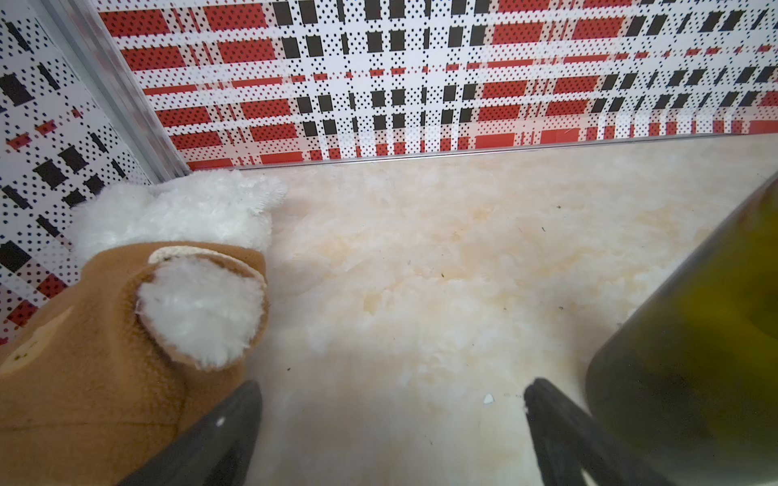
Query: How far must the end effector travel sideways and vertically to aim directly at the corked green wine bottle at (694, 336)? Roughly is fine. Say it as you would aloud.
Result: Right by thirteen centimetres, up by zero centimetres
Query: How far must the end effector travel sideways and vertically to aim directly at the plush bear at (127, 316)? Roughly is fine. Say it as you would aloud.
Result: Left by twelve centimetres, up by one centimetre
Query: How far forward, along the gripper's axis, is the plush bear at (127, 316) from the tips of the jaws? Roughly is fine. Say it as you would aloud.
Result: Three centimetres
Query: how far till the fingertips are even with the corked green wine bottle at (694, 336)
Roughly is fine. Say it as you would aloud.
Result: Two centimetres
